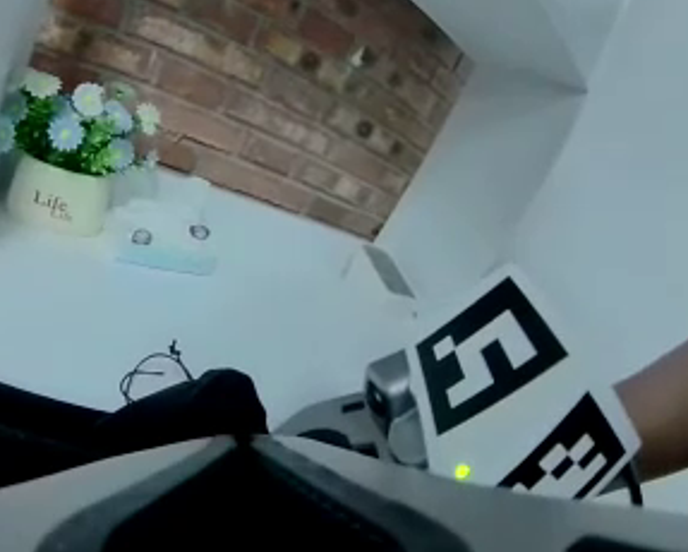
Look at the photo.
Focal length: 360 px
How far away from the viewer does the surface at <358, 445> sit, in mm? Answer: 175mm
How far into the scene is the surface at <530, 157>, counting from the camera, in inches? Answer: 23.4in
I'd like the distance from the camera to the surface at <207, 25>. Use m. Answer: 0.448m
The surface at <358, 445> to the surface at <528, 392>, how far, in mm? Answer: 94mm
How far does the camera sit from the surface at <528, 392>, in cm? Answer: 11.1cm
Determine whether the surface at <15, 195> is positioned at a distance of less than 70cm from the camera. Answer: Yep
